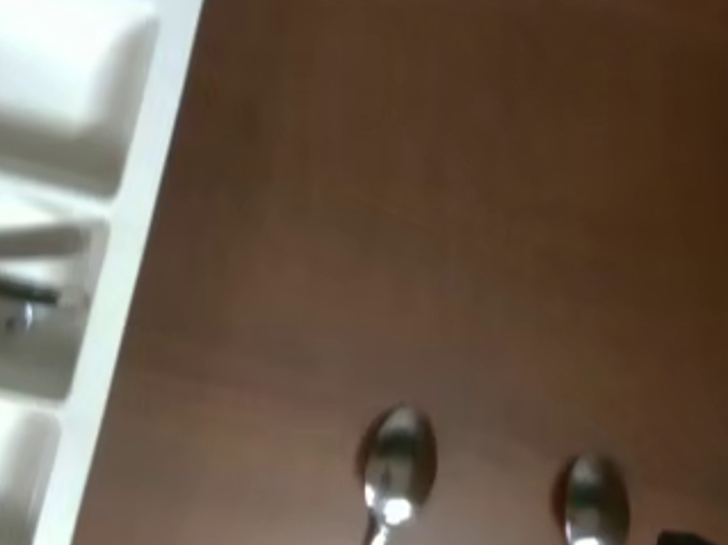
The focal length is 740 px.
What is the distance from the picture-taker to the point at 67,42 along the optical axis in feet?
1.27

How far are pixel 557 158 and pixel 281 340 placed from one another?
0.20 meters

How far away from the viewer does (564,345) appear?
45.4cm

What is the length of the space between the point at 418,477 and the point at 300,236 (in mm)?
154

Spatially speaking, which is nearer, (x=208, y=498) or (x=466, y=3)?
(x=208, y=498)

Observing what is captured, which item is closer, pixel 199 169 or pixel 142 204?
pixel 142 204

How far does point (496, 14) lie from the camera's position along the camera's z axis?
0.44 meters

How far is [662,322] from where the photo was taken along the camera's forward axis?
1.538 feet

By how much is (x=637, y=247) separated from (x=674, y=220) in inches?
1.14

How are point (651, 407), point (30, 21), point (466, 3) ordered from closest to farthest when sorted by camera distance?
point (30, 21) → point (466, 3) → point (651, 407)

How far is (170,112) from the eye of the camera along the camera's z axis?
354 millimetres

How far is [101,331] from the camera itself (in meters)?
0.35

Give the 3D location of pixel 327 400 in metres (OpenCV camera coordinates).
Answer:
(-0.022, 0.073, 0.423)

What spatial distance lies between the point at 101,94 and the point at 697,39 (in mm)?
353

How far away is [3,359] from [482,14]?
1.079 feet

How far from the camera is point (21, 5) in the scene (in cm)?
37.4

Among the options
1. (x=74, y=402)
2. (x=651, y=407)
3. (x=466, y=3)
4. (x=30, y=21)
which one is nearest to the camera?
(x=74, y=402)

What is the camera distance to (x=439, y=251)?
1.432 feet

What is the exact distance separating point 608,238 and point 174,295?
25.8cm

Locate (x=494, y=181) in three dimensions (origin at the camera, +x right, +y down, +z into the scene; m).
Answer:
(0.074, -0.053, 0.443)

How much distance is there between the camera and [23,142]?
382 mm

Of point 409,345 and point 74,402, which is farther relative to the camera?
point 409,345

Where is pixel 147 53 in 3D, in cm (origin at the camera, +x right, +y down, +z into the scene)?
(-10.9, -11.0, 36.5)
